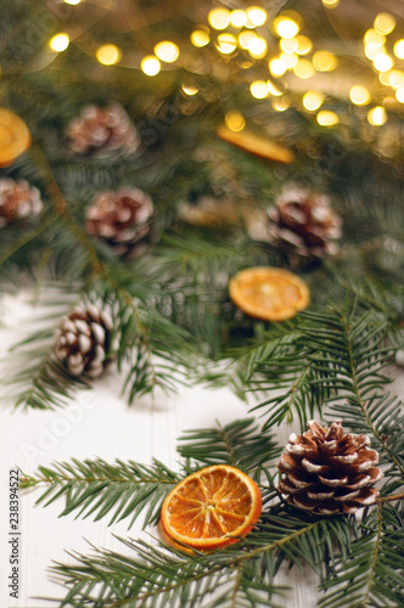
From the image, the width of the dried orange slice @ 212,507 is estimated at 5.9 centimeters.
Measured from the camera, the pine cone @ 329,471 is 47.4 centimeters away.
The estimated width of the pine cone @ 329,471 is 5.7 centimeters.
